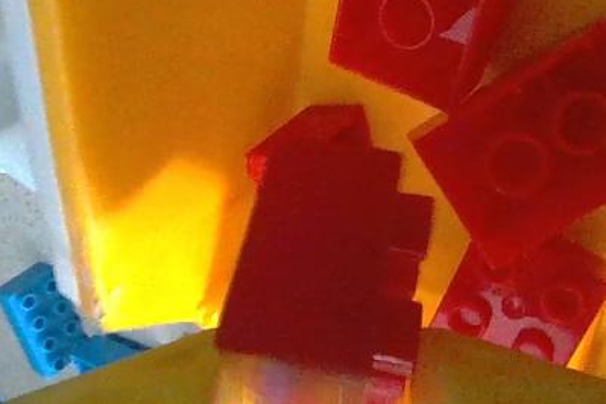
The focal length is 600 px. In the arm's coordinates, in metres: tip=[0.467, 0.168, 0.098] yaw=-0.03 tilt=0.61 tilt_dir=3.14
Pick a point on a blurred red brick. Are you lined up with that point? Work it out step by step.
Blurred red brick: at (322, 252)
Going straight down, the gripper lands at: (325, 357)
Error right in the picture ≈ -0.003 m
Error up in the picture ≈ 0.016 m
Picture right, in the arm's axes = (cos(yaw), sin(yaw)) = (cos(-0.03), sin(-0.03)) = (1.000, -0.030)
Picture up, in the arm's axes = (-sin(yaw), cos(yaw)) = (0.030, 1.000)
Move = error right × picture right + error up × picture up = -0.003 × (1.000, -0.030) + 0.016 × (0.030, 1.000) = (-0.003, 0.016) m
New position = tip + move = (0.467, 0.168) + (-0.003, 0.016) = (0.464, 0.184) m
Distance to move = √((-0.003)² + 0.016²) = 0.016 m
Lined up (within 0.02 m)? 0.016 < 0.02, so yes
